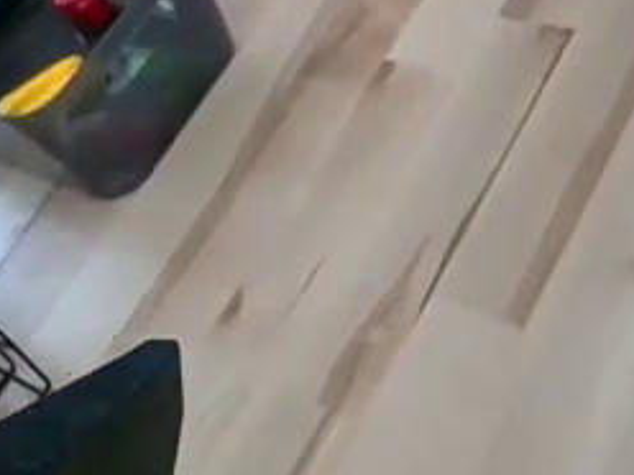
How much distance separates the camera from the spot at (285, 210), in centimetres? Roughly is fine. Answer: around 40 centimetres
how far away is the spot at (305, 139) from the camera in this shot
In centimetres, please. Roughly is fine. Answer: around 42 centimetres
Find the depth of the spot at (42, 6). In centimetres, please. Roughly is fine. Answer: around 55 centimetres
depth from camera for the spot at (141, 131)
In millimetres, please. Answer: around 427 millimetres
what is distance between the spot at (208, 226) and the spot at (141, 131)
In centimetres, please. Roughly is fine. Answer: around 6 centimetres
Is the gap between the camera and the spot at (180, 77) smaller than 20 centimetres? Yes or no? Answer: no
